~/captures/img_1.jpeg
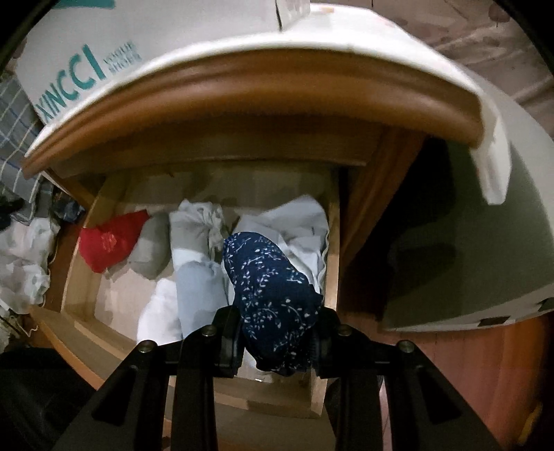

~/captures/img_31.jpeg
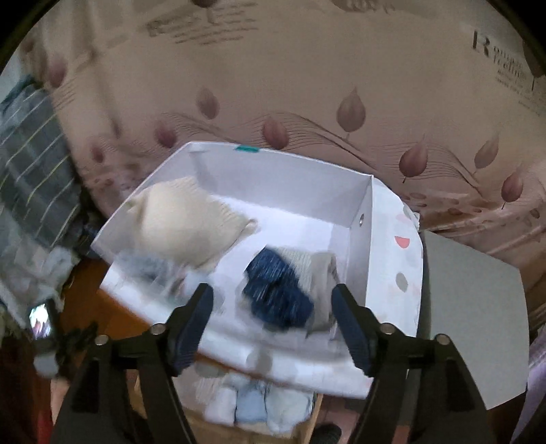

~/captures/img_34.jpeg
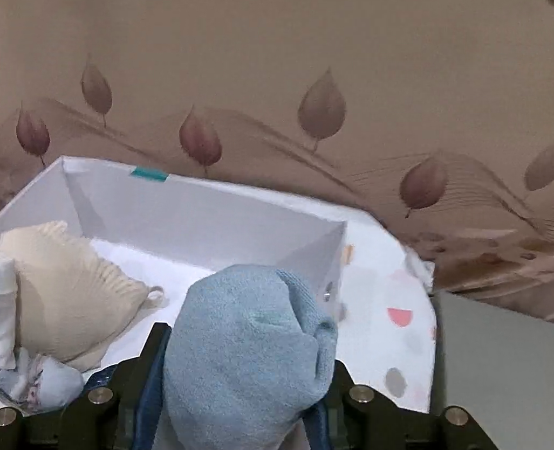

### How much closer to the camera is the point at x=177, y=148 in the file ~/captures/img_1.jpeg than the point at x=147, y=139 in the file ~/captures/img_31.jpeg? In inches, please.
10.9 inches

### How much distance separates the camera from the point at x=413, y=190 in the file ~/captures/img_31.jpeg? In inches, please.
roughly 15.4 inches

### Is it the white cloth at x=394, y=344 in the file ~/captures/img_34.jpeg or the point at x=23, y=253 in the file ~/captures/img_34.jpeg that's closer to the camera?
the point at x=23, y=253 in the file ~/captures/img_34.jpeg

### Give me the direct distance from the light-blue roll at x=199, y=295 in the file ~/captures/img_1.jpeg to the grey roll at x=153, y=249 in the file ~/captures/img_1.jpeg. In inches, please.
roughly 4.3 inches

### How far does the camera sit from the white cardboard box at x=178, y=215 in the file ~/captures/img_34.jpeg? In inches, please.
roughly 12.0 inches

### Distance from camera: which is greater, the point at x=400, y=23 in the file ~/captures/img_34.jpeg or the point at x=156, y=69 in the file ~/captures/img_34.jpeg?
the point at x=156, y=69 in the file ~/captures/img_34.jpeg

